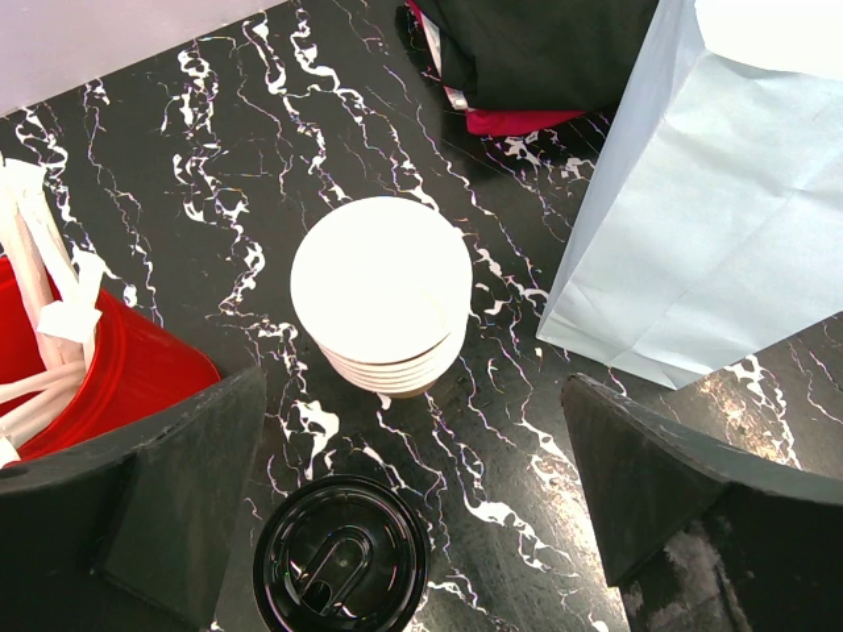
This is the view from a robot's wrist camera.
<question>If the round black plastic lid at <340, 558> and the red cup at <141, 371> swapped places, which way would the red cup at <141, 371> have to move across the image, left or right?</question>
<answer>Right.</answer>
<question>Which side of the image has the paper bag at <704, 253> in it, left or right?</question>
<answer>Right.</answer>
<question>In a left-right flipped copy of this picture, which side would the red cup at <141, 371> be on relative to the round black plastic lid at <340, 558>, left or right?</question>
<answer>Right.</answer>
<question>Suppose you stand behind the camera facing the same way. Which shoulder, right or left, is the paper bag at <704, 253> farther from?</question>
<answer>Left.</answer>
